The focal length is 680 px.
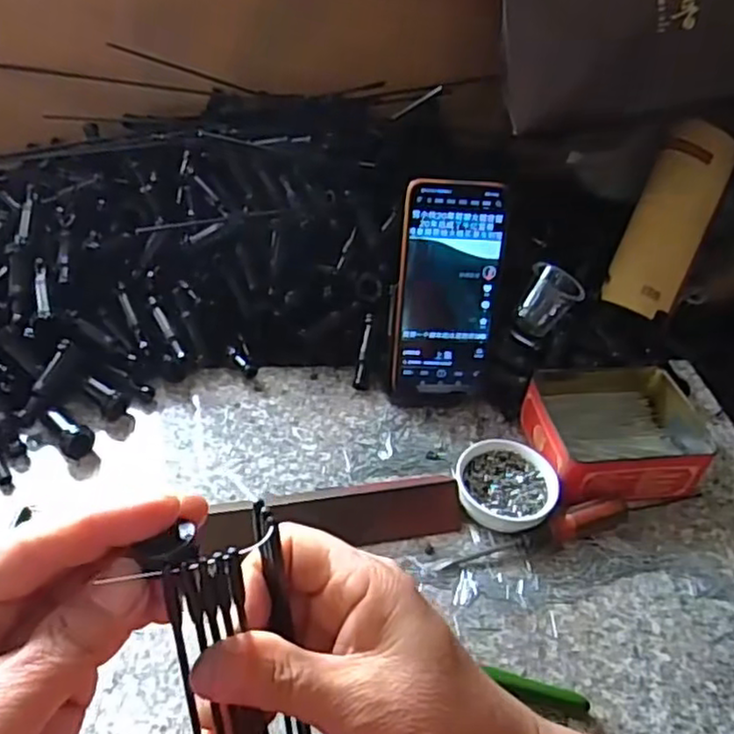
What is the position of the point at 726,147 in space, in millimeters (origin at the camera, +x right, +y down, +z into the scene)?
(369, -224, 701)

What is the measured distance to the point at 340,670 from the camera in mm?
219

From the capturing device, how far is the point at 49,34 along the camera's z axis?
2.100ft

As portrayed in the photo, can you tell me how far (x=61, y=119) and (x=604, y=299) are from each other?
56.1 cm

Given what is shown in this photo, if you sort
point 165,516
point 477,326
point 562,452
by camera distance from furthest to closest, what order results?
point 477,326, point 562,452, point 165,516

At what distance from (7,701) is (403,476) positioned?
0.358 meters

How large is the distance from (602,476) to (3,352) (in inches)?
17.99

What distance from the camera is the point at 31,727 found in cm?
17.9

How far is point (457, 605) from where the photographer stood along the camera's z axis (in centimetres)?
43.5

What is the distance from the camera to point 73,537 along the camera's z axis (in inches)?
7.76

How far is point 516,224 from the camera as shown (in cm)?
71.5

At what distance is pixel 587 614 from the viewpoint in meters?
0.441

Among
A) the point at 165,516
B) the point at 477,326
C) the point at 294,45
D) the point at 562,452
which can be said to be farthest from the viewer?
the point at 294,45

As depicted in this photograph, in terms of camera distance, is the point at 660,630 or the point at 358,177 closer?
the point at 660,630

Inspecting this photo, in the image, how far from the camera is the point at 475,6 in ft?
2.126

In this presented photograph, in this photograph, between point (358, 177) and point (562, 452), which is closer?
point (562, 452)

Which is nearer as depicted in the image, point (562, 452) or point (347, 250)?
point (562, 452)

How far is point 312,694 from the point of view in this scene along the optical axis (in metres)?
0.212

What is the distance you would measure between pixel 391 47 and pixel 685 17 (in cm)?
26.4

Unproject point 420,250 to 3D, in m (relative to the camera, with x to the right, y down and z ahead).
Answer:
(0.041, -0.088, 0.519)

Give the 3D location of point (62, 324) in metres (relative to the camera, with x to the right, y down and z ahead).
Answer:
(-0.238, -0.033, 0.537)

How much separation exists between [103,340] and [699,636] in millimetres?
483

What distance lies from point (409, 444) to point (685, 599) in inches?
8.80
